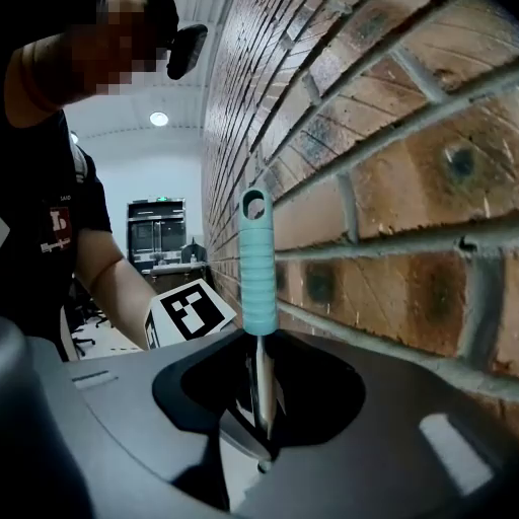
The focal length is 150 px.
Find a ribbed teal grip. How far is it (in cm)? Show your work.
Position in the image: (256, 233)
Edge pixels: (241, 262), (274, 261)
Size in the image = sqrt((274 - 241)^2 + (262 - 261)^2) = 33 px
Actual size: about 2.2 cm
Distance = focal length * actual size / size in the image = 150 * 2.2 / 33 = 10.0 cm
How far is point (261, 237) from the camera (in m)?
0.100
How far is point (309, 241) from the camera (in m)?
0.127
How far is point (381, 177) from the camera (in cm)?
6.4
